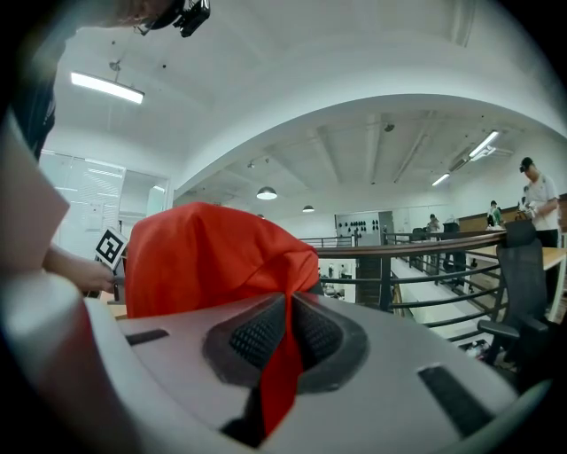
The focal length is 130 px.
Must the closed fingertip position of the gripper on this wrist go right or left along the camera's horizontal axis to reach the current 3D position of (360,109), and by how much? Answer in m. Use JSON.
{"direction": "right", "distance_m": 0.680}

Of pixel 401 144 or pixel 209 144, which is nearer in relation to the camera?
pixel 209 144

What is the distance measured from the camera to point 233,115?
5.453 ft

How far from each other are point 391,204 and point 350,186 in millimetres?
2137

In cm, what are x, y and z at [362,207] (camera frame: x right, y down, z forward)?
(364.9, -86.5, 592.1)

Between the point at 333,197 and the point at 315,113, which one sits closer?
the point at 315,113

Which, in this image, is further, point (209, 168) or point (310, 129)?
point (209, 168)

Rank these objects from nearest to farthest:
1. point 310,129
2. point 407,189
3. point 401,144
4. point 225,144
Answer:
point 310,129 < point 225,144 < point 401,144 < point 407,189

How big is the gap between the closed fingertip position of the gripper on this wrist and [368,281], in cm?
104.4

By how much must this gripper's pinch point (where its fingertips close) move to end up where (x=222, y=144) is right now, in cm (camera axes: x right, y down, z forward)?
(-92.1, -122.3, 154.9)

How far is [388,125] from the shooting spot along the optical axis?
1.746 m

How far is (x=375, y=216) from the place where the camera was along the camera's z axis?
248.79 inches

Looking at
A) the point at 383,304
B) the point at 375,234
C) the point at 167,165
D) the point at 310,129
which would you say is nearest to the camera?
the point at 383,304

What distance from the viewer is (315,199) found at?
6.887 metres

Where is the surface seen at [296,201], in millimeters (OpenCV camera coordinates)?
(518, -1339, 7318)

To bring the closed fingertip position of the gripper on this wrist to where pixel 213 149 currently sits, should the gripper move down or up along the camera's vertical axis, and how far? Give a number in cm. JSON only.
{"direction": "up", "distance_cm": 126.5}

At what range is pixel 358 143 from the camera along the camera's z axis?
11.167ft

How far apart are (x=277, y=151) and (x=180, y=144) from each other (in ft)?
8.856

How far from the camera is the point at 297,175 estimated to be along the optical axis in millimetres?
5455

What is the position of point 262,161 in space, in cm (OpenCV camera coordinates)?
(-82.9, -218.3, 426.5)

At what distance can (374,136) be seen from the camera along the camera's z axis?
2839mm

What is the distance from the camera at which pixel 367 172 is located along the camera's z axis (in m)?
5.001

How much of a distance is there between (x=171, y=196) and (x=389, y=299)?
3.799m

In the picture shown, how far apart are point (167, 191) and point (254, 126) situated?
2415mm

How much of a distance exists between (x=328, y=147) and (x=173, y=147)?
14.087 ft

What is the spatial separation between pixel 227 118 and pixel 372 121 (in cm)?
320.1

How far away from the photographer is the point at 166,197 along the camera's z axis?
2.267 metres
